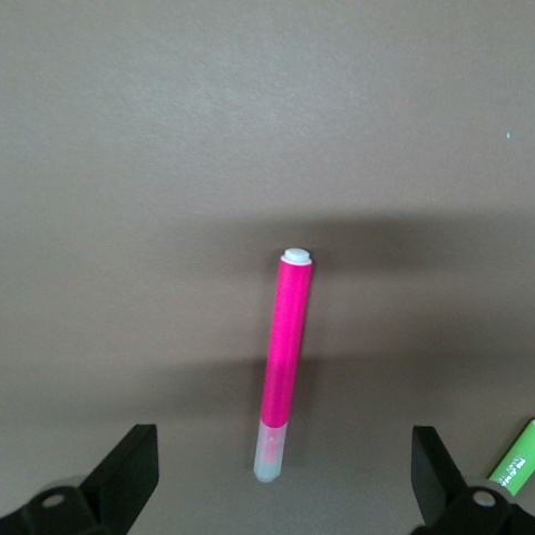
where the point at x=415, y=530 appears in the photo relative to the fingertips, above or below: Below.
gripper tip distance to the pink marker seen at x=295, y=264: 80 mm.
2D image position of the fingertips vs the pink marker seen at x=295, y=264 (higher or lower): Lower.
